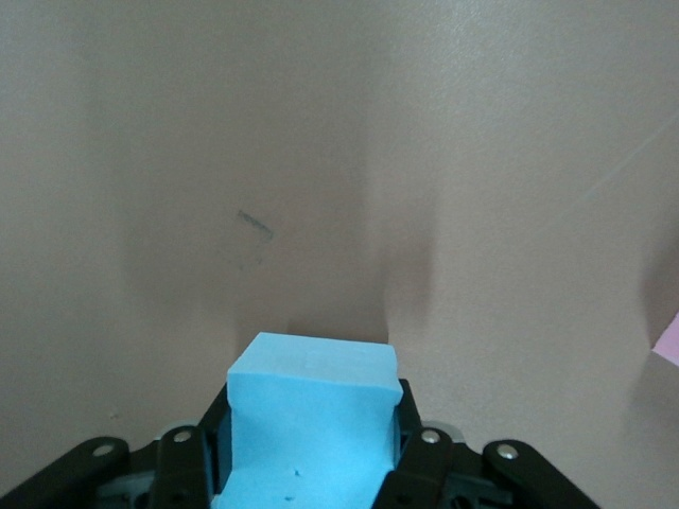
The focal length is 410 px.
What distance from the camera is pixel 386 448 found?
0.440 feet

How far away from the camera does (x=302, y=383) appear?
0.13 meters

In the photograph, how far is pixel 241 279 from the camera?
0.641ft

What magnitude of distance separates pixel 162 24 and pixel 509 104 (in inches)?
6.46

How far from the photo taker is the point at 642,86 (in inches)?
7.08

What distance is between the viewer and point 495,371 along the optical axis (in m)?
0.19

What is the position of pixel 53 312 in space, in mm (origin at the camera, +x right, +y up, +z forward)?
(-143, -26, 202)

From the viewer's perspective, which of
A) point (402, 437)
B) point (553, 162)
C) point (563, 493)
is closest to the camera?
point (563, 493)

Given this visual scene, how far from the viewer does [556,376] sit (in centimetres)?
18.9

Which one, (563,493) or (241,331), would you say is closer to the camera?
(563,493)

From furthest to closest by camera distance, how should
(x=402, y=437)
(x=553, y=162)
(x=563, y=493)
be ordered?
(x=553, y=162) > (x=402, y=437) > (x=563, y=493)

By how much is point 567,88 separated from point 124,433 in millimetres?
266

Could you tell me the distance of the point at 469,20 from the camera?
0.598 feet

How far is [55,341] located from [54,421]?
41 mm

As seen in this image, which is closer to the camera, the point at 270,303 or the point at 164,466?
the point at 164,466

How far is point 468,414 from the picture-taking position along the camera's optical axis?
19.3 centimetres

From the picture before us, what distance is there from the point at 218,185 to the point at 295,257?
0.05 metres

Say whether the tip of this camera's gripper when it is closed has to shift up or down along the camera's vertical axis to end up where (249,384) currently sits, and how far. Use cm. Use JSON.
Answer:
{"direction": "up", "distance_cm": 2.2}

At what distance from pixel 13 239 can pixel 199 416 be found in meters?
0.13

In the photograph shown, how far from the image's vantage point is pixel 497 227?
0.19 meters

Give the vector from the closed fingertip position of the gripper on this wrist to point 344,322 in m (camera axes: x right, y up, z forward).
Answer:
(0.011, 0.032, 0.030)

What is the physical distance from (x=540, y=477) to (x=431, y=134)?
5.55 inches

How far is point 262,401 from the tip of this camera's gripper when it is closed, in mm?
38

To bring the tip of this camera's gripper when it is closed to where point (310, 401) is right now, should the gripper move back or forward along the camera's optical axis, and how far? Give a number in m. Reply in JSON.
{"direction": "back", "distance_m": 0.031}

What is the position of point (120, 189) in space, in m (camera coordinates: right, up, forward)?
(-0.107, 0.034, 0.196)

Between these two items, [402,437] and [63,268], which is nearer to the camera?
[402,437]

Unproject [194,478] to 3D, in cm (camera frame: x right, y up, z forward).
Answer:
(-3.3, -4.9, 9.0)
